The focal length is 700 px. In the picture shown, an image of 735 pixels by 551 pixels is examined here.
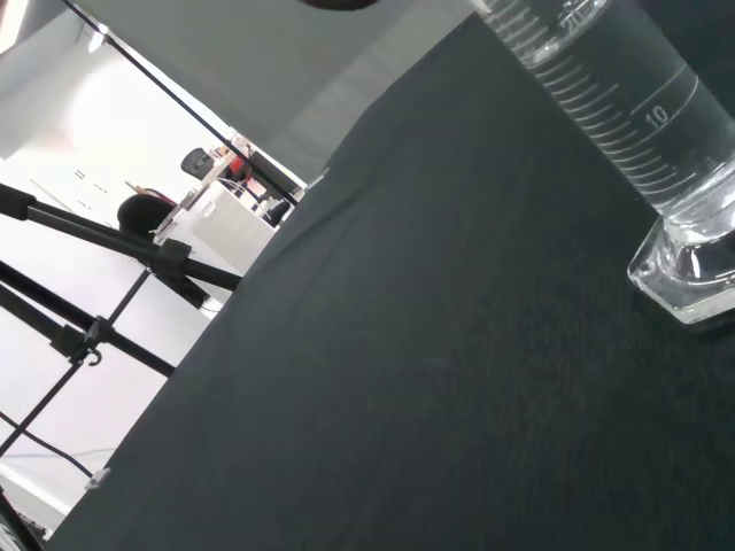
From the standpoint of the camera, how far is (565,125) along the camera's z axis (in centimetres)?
33.7

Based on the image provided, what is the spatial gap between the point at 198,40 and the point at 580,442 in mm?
2201

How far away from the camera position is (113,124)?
24.357ft

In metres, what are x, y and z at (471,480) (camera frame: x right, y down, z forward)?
(0.029, 0.058, 0.200)

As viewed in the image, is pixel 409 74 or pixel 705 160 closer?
pixel 705 160

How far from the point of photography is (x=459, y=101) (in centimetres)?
54.8

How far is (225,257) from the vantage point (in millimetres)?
2696

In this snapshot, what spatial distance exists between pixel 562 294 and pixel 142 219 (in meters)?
3.208

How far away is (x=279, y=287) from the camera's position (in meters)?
0.588

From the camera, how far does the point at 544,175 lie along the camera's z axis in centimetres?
31.4

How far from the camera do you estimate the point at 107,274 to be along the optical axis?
7.993 feet

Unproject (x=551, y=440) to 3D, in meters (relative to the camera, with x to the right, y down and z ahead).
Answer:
(0.048, 0.043, 0.186)

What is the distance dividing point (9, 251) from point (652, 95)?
8.153 ft

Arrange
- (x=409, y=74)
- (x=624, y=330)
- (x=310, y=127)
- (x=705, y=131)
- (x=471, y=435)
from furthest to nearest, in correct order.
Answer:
(x=310, y=127) > (x=409, y=74) > (x=471, y=435) > (x=624, y=330) > (x=705, y=131)

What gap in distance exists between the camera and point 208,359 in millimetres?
609

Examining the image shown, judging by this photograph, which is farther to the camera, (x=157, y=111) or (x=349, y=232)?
(x=157, y=111)

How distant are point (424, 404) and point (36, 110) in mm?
7857

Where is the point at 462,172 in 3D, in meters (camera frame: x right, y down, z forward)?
(0.054, -0.061, 0.413)

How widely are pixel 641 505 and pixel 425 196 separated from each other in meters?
0.307

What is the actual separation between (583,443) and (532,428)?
21 millimetres

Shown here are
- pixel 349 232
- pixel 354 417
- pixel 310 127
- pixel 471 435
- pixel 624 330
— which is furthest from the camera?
pixel 310 127

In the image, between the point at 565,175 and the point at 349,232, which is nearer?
the point at 565,175

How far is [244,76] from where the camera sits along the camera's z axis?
222.2cm
